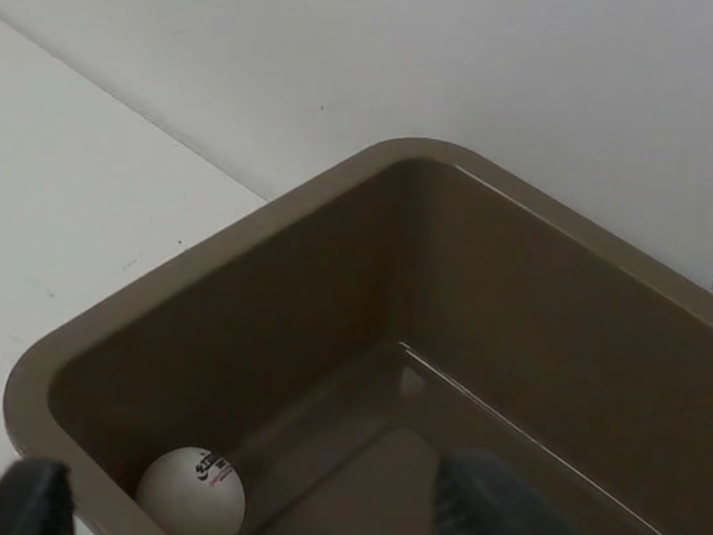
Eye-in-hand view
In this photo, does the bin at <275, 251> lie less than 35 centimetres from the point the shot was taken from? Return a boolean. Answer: False
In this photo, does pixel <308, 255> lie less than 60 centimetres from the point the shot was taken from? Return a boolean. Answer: True
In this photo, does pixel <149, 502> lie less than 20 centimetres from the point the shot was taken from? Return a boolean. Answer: False
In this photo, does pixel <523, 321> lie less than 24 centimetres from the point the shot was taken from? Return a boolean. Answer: False
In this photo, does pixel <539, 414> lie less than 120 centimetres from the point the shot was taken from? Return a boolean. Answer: True
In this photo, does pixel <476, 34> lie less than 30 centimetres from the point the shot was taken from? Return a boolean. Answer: False
